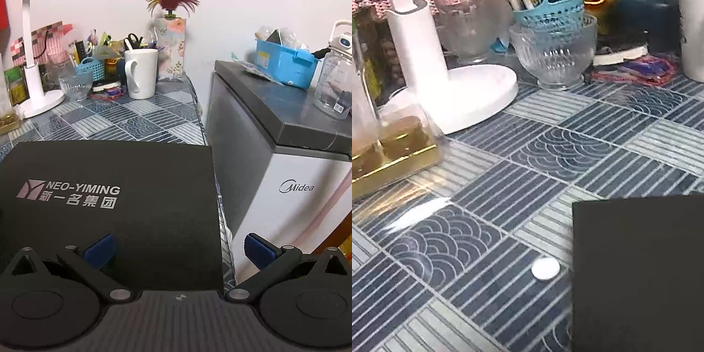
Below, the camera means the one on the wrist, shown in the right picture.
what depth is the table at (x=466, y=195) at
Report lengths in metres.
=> 0.329 m
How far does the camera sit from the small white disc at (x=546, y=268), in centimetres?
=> 24.8 cm
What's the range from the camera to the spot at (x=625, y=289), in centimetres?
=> 18.0 cm
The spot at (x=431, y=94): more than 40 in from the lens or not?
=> no
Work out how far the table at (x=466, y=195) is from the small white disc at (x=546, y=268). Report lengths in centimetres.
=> 11.1 cm
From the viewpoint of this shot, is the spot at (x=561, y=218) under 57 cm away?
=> yes
